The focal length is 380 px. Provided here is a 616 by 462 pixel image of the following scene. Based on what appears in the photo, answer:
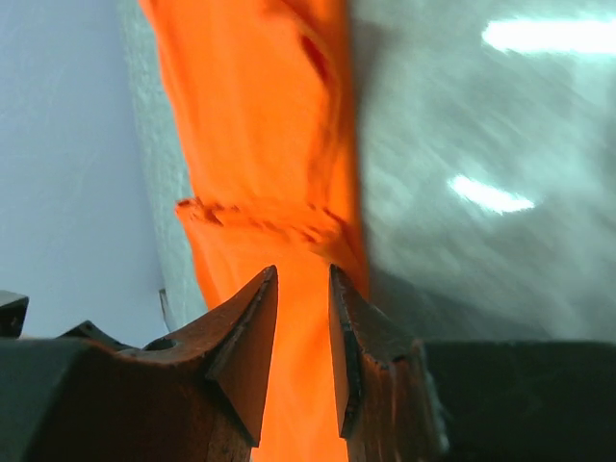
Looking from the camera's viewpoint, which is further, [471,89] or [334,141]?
[334,141]

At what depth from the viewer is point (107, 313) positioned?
0.713 metres

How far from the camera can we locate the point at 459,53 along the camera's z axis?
3.51 inches

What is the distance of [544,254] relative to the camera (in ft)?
0.260

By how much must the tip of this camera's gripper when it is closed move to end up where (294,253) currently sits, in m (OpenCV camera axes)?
(-0.004, -0.008, 0.020)

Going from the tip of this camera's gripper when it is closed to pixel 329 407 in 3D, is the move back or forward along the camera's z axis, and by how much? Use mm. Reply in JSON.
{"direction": "forward", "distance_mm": 32}

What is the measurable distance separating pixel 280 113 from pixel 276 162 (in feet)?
0.072

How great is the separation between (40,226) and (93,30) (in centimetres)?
30.7

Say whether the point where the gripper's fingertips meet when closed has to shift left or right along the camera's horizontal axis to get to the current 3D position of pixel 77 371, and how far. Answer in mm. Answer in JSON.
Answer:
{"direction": "left", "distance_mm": 16}

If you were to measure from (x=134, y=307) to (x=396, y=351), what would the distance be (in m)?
0.777

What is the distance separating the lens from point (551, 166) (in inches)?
3.05

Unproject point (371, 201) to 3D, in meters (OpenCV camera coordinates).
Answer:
(0.019, -0.009, 0.130)

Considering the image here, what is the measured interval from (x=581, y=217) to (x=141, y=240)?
2.342ft

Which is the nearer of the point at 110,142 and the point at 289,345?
the point at 289,345

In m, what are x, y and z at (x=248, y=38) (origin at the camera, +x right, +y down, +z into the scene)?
(-0.028, -0.081, 0.159)

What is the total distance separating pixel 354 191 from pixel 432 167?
0.123 ft

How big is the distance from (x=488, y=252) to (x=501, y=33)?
0.160ft

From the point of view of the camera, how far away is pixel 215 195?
0.791 ft

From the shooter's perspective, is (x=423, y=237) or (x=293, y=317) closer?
(x=423, y=237)

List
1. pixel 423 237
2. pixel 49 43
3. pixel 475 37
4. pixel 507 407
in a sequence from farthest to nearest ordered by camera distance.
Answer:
pixel 49 43, pixel 423 237, pixel 475 37, pixel 507 407

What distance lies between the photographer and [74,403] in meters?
0.033

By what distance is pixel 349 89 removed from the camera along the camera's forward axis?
12.7cm

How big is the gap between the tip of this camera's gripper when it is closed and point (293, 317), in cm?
4.5

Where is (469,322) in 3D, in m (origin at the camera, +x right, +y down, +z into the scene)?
(0.042, 0.026, 0.103)

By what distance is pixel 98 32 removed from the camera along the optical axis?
52.1 centimetres

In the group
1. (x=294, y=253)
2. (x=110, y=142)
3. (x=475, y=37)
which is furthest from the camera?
(x=110, y=142)

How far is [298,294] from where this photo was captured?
0.583 ft
